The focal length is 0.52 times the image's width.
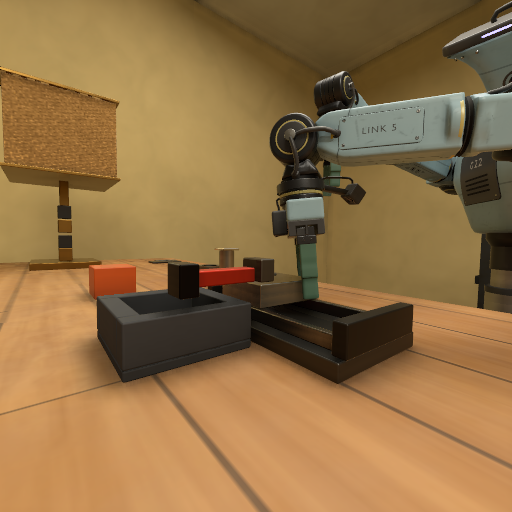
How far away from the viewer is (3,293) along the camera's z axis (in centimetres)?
57.1

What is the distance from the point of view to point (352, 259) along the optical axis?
10.250 ft

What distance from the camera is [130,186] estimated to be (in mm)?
1991

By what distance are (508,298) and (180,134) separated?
222.0 centimetres

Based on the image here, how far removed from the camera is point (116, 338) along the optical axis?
9.38 inches

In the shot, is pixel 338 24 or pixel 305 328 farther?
pixel 338 24

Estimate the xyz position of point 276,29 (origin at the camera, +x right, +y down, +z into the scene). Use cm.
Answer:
(18.5, -204.5, 249.4)

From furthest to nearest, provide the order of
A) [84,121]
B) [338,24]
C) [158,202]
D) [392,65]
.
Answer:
[392,65] > [338,24] > [158,202] > [84,121]

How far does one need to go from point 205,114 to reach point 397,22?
185.2 centimetres

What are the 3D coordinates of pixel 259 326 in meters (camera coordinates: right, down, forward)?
(0.004, 0.082, 0.320)

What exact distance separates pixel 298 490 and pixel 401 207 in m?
2.968

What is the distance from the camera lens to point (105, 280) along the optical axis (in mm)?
532

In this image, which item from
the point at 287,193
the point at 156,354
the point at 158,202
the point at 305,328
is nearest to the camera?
the point at 156,354

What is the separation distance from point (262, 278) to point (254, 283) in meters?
0.043

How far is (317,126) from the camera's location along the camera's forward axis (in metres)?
0.359

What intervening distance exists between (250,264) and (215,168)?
2249mm

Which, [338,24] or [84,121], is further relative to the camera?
[338,24]

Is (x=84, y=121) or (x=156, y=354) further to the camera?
(x=84, y=121)

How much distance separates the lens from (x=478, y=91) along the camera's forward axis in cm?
219.5

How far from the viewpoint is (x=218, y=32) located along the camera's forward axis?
2348 millimetres

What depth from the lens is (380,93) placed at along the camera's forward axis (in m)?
2.822

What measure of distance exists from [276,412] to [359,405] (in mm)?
61

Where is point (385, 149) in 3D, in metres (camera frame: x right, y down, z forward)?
(0.161, -0.132, 0.344)
